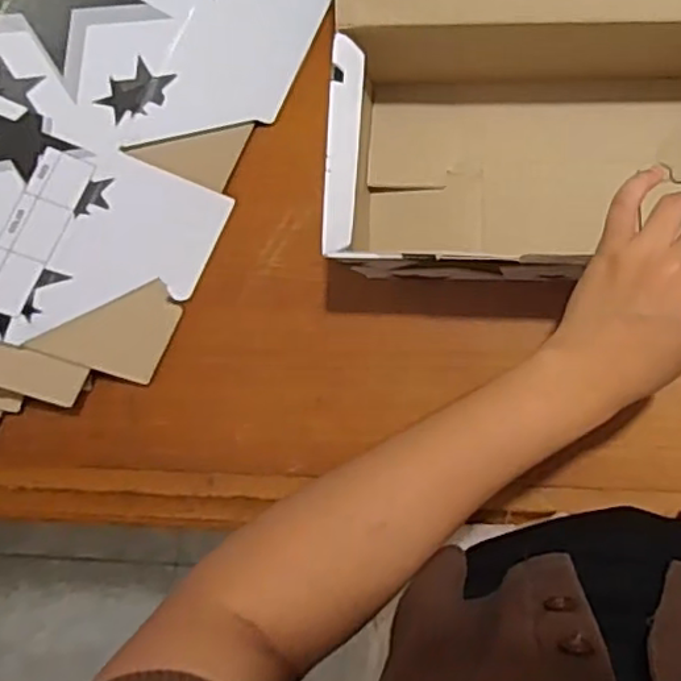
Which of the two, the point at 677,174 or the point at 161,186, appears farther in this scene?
the point at 161,186

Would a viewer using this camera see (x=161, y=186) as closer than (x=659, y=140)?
No

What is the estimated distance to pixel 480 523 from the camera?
500mm

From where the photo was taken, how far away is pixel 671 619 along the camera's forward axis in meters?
0.327

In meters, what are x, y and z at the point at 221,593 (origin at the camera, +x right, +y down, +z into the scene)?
(-0.042, 0.097, 0.342)

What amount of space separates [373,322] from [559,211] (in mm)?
154

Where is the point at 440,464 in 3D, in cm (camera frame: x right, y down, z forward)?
(5.0, 5.5, 35.8)

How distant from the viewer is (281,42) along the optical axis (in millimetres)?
551

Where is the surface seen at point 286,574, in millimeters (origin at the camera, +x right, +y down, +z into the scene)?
(-17, 92, 341)

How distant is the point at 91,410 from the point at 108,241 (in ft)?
0.393

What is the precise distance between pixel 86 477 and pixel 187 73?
0.291 metres

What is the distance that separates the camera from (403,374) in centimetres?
53.1

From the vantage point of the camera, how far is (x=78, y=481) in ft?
1.948

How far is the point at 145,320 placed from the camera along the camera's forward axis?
1.870 feet

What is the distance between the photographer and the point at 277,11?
1.787 feet

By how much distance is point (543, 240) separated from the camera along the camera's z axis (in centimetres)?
49.6

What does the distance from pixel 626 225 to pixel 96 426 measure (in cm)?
40.0

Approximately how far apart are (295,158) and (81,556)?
961mm

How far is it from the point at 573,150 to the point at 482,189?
0.239 feet

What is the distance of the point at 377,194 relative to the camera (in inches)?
21.01
